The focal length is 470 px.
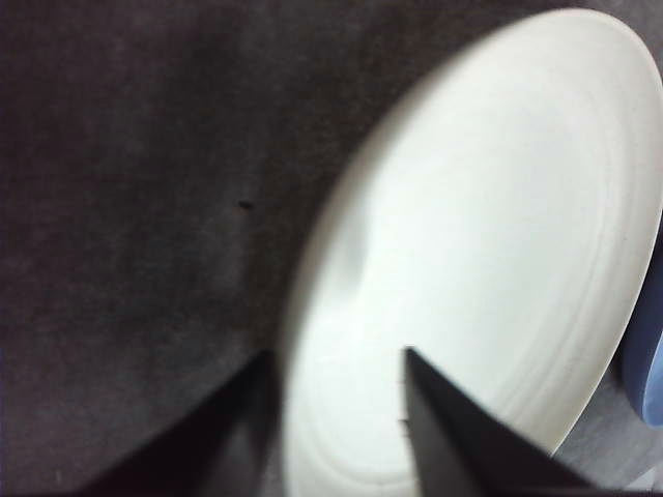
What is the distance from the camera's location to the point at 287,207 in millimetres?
128

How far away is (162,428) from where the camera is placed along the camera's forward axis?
0.420 feet

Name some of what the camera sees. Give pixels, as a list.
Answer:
- blue plate [649, 363]

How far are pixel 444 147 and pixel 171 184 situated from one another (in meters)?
0.078

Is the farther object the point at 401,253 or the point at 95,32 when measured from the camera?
the point at 401,253

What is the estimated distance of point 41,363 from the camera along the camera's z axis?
0.105m

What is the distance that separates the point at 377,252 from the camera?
0.137 metres

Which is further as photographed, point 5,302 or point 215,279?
point 215,279

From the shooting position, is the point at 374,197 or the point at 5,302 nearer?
the point at 5,302

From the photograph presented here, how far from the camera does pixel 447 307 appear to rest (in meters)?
0.165

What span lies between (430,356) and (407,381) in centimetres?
6.4

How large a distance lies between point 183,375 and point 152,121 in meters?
0.066

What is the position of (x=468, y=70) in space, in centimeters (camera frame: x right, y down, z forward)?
(3.8, -5.2, 13.8)

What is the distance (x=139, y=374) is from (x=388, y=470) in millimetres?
108

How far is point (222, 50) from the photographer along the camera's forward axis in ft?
0.347

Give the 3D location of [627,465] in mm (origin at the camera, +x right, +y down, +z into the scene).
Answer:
(249, 188, 407)

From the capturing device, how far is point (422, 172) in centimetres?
13.7

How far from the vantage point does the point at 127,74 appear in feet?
0.317
